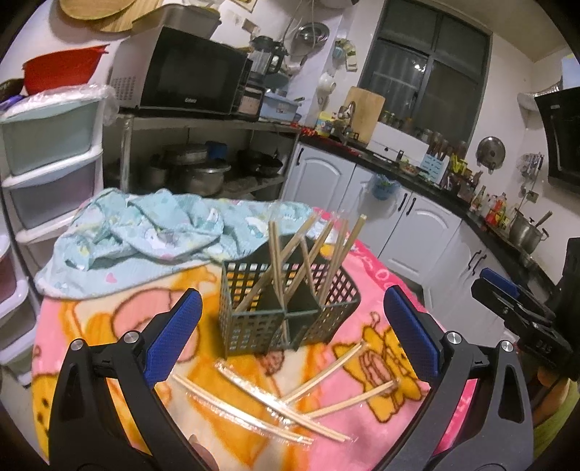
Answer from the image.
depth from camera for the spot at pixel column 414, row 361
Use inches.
2.7 inches
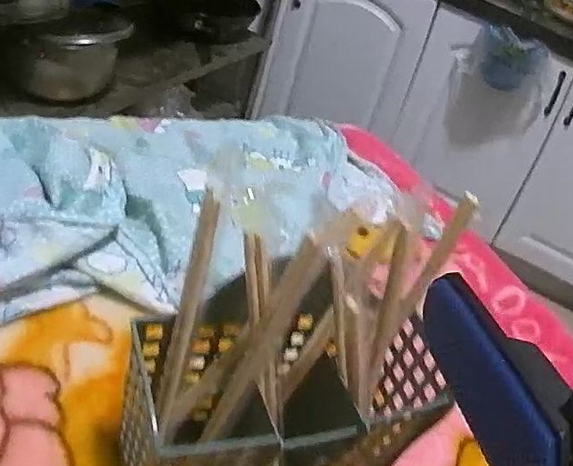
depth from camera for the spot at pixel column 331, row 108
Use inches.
60.9 inches
